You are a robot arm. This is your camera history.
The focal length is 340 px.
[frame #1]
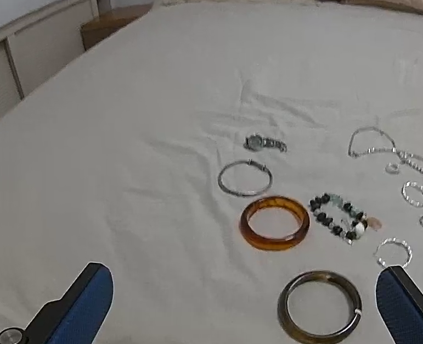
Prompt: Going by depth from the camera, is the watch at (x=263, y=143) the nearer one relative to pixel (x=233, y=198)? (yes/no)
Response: no

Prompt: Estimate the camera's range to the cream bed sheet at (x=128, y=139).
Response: Looks like 53.5 cm.

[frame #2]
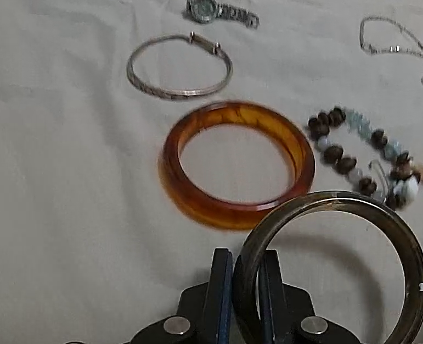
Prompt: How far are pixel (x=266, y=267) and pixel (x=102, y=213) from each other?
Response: That's roughly 8.2 cm.

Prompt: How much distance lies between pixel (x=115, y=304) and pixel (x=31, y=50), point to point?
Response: The distance is about 19.8 cm.

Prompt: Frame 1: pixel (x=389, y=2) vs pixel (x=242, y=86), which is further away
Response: Pixel (x=389, y=2) is deeper.

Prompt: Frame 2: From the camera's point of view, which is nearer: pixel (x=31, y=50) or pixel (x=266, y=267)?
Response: It's pixel (x=266, y=267).

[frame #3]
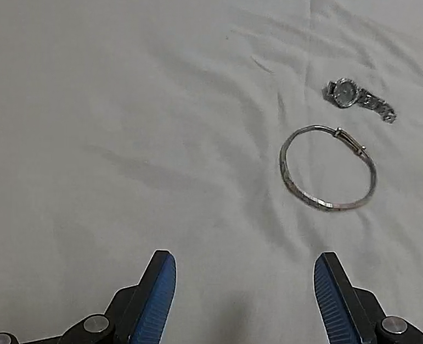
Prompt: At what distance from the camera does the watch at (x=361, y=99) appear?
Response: Estimated at 25.4 cm.

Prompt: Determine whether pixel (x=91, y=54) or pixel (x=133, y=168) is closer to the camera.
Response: Pixel (x=133, y=168) is nearer.

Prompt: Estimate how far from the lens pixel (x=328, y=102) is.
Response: The camera is 25.0 cm from pixel (x=328, y=102).

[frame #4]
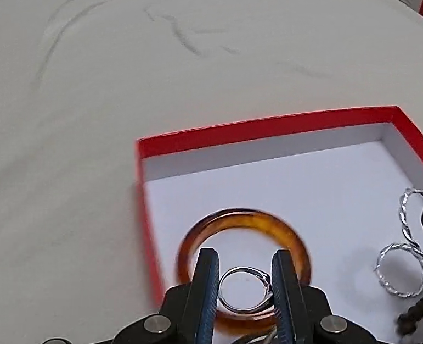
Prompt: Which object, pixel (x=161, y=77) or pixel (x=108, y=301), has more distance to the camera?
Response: Pixel (x=161, y=77).

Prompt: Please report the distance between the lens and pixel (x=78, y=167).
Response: I'd say 24.1 cm.

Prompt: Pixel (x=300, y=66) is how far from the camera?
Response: Around 35.5 cm.

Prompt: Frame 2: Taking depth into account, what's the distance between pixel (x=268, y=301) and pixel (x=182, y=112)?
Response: Roughly 12.6 cm.

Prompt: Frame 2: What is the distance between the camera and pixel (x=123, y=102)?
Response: Looks like 19.0 cm.

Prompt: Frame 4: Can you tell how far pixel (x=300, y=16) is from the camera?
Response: It's roughly 45.9 cm from the lens.

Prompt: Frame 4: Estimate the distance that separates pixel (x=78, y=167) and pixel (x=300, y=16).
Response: I'd say 39.4 cm.

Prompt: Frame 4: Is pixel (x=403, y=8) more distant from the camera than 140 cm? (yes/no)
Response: no

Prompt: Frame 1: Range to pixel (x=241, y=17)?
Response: Around 110.5 cm.

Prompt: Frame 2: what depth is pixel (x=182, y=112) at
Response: Approximately 18.8 cm.

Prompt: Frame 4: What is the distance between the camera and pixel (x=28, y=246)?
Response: Somewhere near 19.5 cm.

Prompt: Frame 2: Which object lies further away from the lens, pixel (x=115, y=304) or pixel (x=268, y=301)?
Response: That's pixel (x=115, y=304).

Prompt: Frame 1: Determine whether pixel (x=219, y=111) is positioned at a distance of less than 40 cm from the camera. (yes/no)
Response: no

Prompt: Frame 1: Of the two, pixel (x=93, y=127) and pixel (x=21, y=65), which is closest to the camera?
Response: pixel (x=93, y=127)

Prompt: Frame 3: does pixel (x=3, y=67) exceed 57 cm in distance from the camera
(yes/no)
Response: no

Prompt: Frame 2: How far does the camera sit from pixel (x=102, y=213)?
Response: The depth is 14.8 cm.

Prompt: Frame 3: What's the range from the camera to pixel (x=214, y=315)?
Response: I'd say 16.4 cm.

